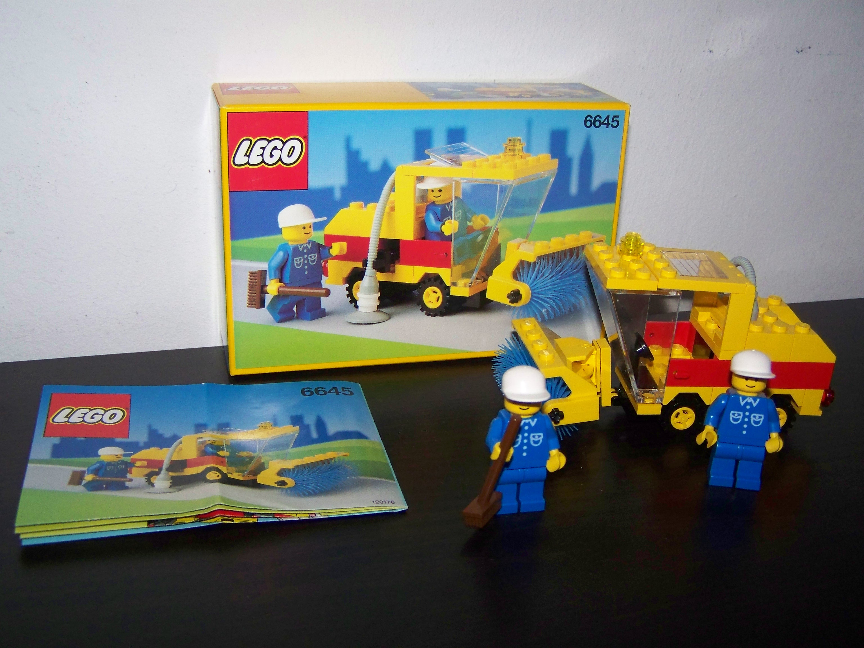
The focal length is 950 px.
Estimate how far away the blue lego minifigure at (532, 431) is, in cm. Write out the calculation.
Edges: (512, 367), (537, 510)
True size parallel to the image plane ≈ 3.9 cm
Size in pixels = √((537 − 512)² + (510 − 367)²) = 145 px
Distance = focal length × true size ÷ size in pixels = 950 × 3.9 ÷ 145 = 25.6 cm
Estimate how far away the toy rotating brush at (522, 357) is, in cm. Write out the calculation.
Edges: (497, 350), (577, 428)
True size parallel to the image plane ≈ 3.7 cm
Size in pixels = √((577 − 497)² + (428 − 350)²) = 112 px
Distance = focal length × true size ÷ size in pixels = 950 × 3.7 ÷ 112 = 31.4 cm
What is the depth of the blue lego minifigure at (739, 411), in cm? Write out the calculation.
Edges: (763, 352), (710, 485)
True size parallel to the image plane ≈ 4.2 cm
Size in pixels = √((763 − 710)² + (485 − 352)²) = 143 px
Distance = focal length × true size ÷ size in pixels = 950 × 4.2 ÷ 143 = 27.9 cm
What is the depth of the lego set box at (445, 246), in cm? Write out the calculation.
Edges: (222, 228), (616, 228)
True size parallel to the image plane ≈ 14.5 cm
Size in pixels = 616 − 222 = 394 px
Distance = focal length × true size ÷ size in pixels = 950 × 14.5 ÷ 394 = 35.0 cm
